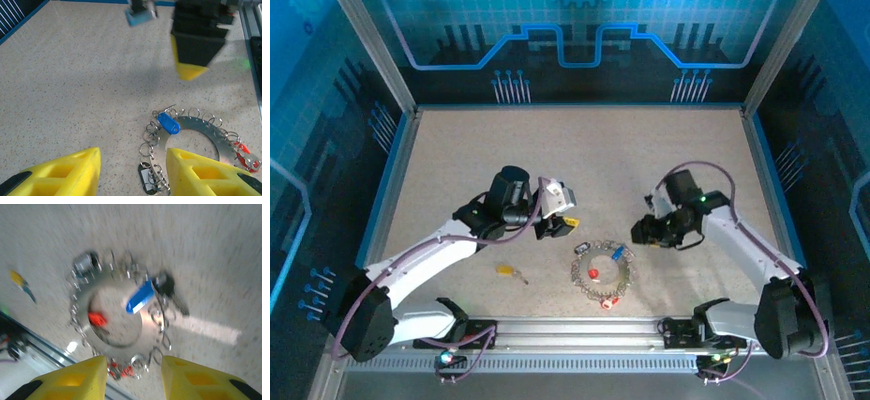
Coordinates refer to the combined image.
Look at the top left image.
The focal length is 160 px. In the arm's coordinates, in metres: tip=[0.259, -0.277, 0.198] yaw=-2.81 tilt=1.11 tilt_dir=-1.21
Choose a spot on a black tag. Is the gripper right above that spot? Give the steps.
Black tag: at (144, 177)
Spot straight below the gripper: (142, 191)
Offset right in the image ≈ 0.003 m
Offset up in the image ≈ 0.019 m
Image right, in the arm's axes = (cos(yaw), sin(yaw)) = (cos(-2.81), sin(-2.81)) = (-0.946, -0.326)
Image up, in the arm's axes = (-sin(yaw), cos(yaw)) = (0.326, -0.946)
Move = offset right * image right + offset up * image up = 0.003 * (-0.946, -0.326) + 0.019 * (0.326, -0.946) = (0.003, -0.019) m
New position = tip + move = (0.259, -0.277) + (0.003, -0.019) = (0.262, -0.296) m
Distance to move = sqrt(0.003^2 + (-0.019)^2) = 0.019 m
Lined up (within 0.02 m)? 0.019 < 0.02, so yes
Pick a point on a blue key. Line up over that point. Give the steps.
Blue key: at (168, 122)
Spot straight below the gripper: (142, 191)
Offset right in the image ≈ 0.051 m
Offset up in the image ≈ 0.105 m
Image right, in the arm's axes = (cos(yaw), sin(yaw)) = (cos(-2.81), sin(-2.81)) = (-0.946, -0.326)
Image up, in the arm's axes = (-sin(yaw), cos(yaw)) = (0.326, -0.946)
Move = offset right * image right + offset up * image up = 0.051 * (-0.946, -0.326) + 0.105 * (0.326, -0.946) = (-0.014, -0.116) m
New position = tip + move = (0.259, -0.277) + (-0.014, -0.116) = (0.245, -0.393) m
Distance to move = sqrt((-0.014)^2 + (-0.116)^2) = 0.117 m
Already lined up (within 0.02 m)? 0.117 >= 0.02, so no
